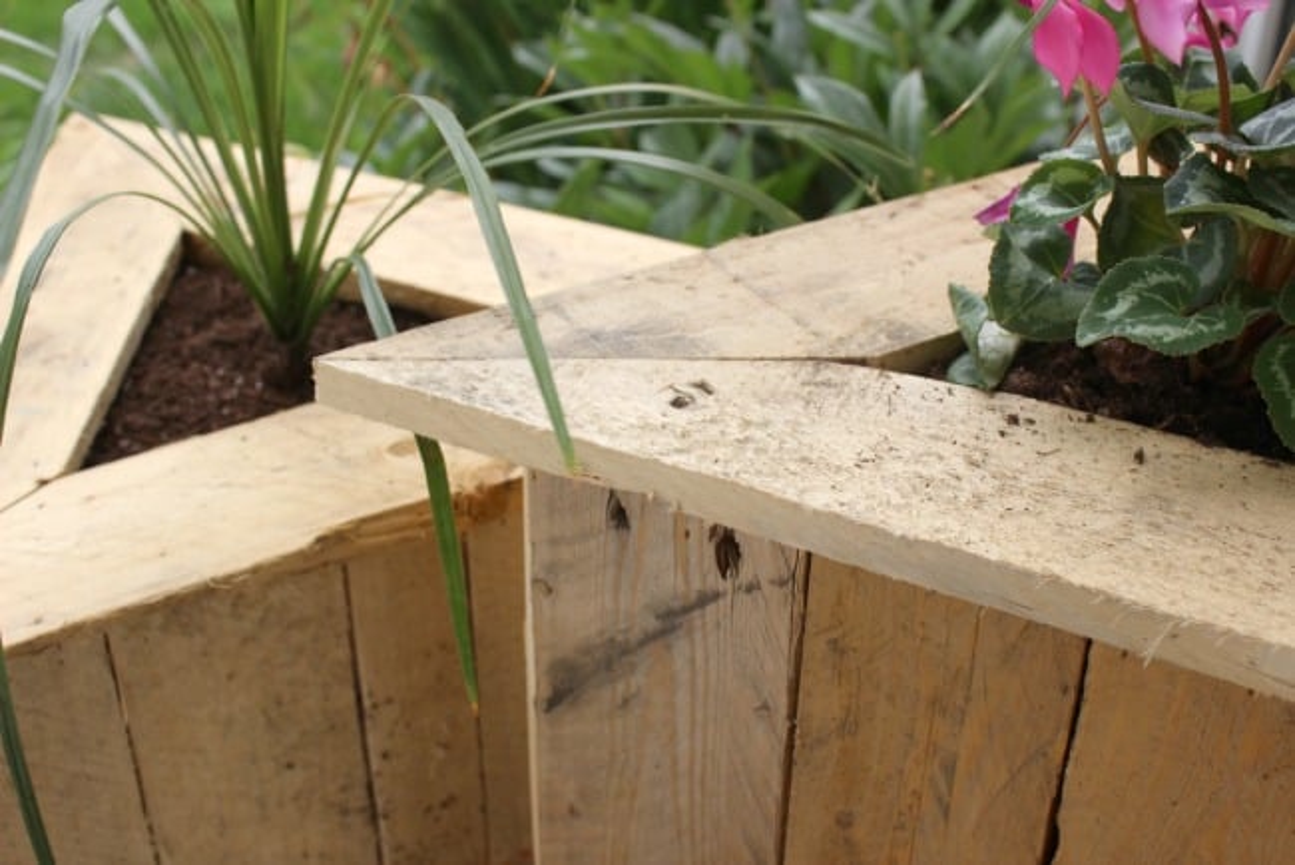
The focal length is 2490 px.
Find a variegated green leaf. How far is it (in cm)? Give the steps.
Position in the image: (1156, 309)
Endpoints: (1090, 301), (1246, 319)
Size in the image = sqrt((1246 - 1090)^2 + (319 - 301)^2) = 157 px
Physical size ≈ 5.2 cm
Distance from the camera = focal length * physical size / size in the image = 2490 * 5.2 / 157 = 82.5 cm
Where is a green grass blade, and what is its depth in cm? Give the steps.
Position in the image: (435, 499)
Endpoints: (359, 256), (475, 710)
Size in the image = sqrt((475 - 359)^2 + (710 - 256)^2) = 469 px
Physical size ≈ 16.5 cm
Distance from the camera = focal length * physical size / size in the image = 2490 * 16.5 / 469 = 87.6 cm
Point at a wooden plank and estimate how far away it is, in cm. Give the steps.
Position in the image: (762, 295)
Endpoints: (337, 355), (989, 248)
Size in the image = sqrt((989 - 337)^2 + (355 - 248)^2) = 661 px
Physical size ≈ 25.0 cm
Distance from the camera = focal length * physical size / size in the image = 2490 * 25.0 / 661 = 94.2 cm
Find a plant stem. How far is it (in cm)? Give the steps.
Position in the image: (1096, 126)
Endpoints: (1080, 76), (1112, 176)
Size in the image = sqrt((1112 - 1080)^2 + (176 - 76)^2) = 105 px
Physical size ≈ 3.6 cm
Distance from the camera = focal length * physical size / size in the image = 2490 * 3.6 / 105 = 85.4 cm
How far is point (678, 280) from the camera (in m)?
0.959
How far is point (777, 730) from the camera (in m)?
0.892
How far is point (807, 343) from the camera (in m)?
0.908
